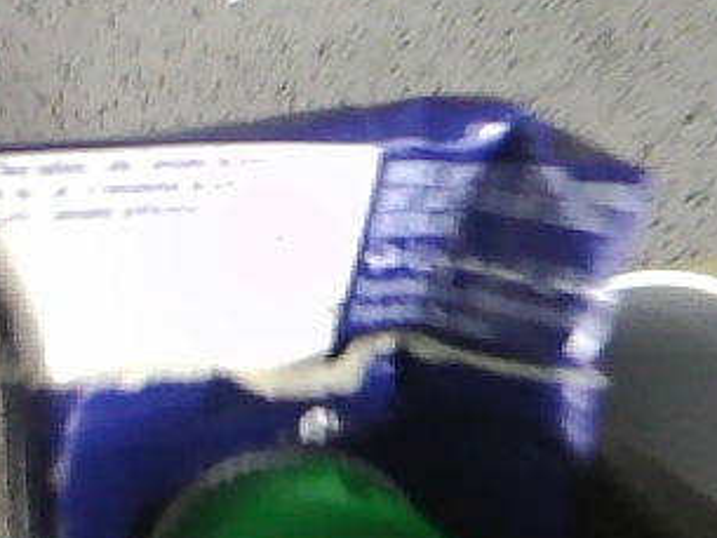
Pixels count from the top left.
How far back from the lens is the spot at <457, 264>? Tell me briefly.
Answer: The depth is 11.7cm.
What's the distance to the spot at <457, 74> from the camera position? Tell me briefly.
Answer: Around 34.8cm.
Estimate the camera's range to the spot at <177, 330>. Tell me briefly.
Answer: Depth: 10.8cm.
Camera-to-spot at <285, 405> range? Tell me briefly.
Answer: I'd estimate 11.4cm.
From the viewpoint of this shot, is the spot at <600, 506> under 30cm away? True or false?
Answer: True.
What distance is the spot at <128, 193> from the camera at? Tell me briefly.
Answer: I'd say 10.2cm.
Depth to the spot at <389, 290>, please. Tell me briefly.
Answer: That's 11.7cm.
